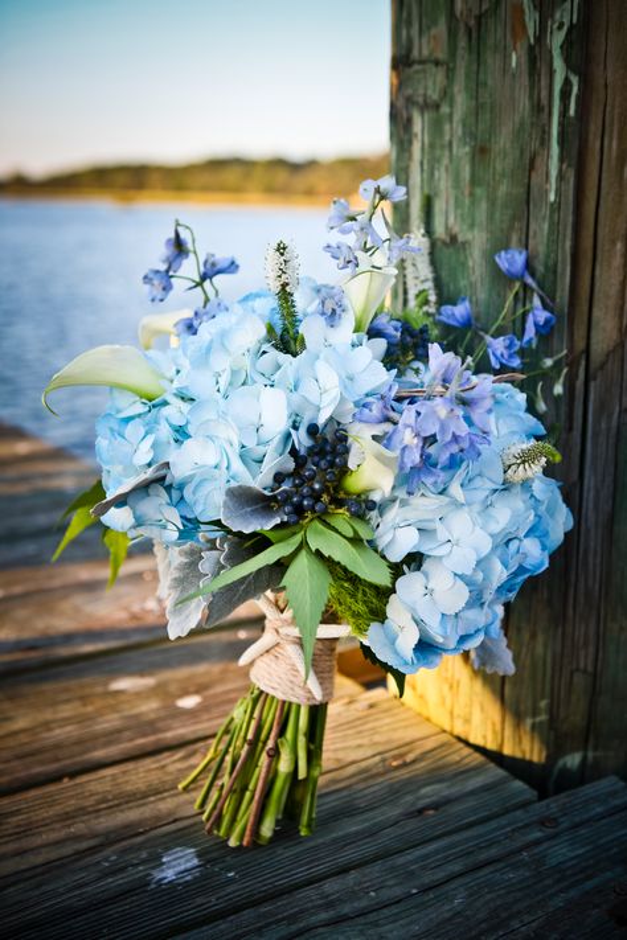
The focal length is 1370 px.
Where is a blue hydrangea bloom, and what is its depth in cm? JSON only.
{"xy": [466, 548], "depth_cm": 78.3}
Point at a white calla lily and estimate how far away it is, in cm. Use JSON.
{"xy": [110, 372], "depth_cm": 86.1}
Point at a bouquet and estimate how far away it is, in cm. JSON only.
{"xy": [326, 477], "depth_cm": 79.3}
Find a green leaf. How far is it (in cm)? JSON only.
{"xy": [307, 596], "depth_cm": 76.4}
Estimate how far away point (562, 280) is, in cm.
93.8
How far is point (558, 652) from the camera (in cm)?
100.9
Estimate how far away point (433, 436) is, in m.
0.778
